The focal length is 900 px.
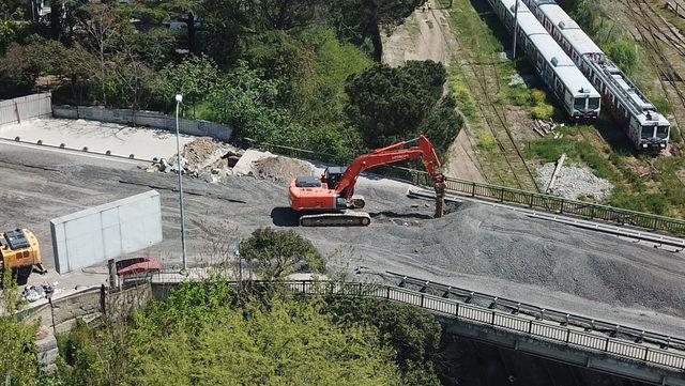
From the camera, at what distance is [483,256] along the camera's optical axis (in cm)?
4319

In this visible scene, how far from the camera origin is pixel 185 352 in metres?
31.8

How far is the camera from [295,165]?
52.5m

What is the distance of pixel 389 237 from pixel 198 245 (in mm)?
9550

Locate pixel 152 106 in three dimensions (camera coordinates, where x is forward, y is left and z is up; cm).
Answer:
(6216, 1316, 601)

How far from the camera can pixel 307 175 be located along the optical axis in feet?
170

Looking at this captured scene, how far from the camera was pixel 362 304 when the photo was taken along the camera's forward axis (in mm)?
38344

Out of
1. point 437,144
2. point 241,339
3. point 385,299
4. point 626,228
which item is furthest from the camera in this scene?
point 437,144

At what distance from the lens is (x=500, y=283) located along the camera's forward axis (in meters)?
41.2

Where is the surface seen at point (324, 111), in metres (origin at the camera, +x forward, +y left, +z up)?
(61.25, 1.21, 5.55)

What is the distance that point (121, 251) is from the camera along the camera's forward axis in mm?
38906

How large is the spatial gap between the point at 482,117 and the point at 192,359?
44182 mm

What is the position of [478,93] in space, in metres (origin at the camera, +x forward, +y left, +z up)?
(75.12, -11.43, 8.34)

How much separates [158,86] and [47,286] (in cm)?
2251

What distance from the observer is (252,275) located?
130 feet

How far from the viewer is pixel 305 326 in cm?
3278

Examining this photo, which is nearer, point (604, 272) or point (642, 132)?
point (604, 272)

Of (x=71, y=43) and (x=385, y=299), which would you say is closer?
(x=385, y=299)

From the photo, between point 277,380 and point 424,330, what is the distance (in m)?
9.24

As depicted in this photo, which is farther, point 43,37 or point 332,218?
point 43,37

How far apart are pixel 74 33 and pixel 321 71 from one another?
18.0 meters

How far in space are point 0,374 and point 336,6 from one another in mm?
46902

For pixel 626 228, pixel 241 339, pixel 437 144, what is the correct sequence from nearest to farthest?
1. pixel 241 339
2. pixel 626 228
3. pixel 437 144
